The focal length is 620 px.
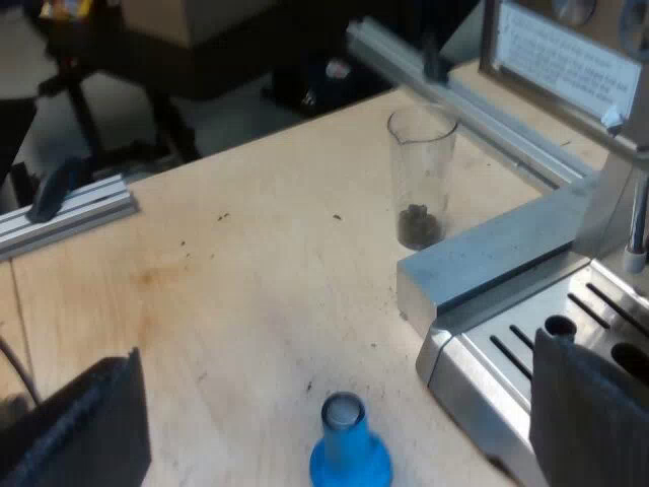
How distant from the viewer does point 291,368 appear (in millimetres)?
443

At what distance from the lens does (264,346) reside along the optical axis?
18.12 inches

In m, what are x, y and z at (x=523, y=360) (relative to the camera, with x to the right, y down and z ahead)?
(0.111, 0.062, 0.364)

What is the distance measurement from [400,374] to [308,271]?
0.414ft

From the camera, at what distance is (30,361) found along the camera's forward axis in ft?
1.543

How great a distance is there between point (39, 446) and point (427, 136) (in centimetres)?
44.4

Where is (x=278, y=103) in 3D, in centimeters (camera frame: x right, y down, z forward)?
(-19.3, -53.0, 218.1)

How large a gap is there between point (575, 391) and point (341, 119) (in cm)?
60.7

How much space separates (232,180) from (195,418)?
26.8cm

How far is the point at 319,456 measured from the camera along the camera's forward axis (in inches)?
14.60

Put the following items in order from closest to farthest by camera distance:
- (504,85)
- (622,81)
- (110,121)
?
1. (622,81)
2. (504,85)
3. (110,121)

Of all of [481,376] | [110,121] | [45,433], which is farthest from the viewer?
[110,121]

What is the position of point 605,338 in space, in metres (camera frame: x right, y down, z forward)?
(0.162, 0.050, 0.371)

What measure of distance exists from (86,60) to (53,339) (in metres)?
0.702

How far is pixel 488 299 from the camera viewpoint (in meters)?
0.406

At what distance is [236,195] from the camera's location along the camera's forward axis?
1.954 feet

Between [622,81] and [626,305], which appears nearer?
[622,81]

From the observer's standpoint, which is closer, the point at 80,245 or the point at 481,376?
the point at 481,376

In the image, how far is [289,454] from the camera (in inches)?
15.55

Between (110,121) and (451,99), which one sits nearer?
(451,99)

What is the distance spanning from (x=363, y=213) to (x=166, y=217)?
18.4 centimetres

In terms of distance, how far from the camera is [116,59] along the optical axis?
102.3 cm

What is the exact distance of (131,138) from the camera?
2.010 meters
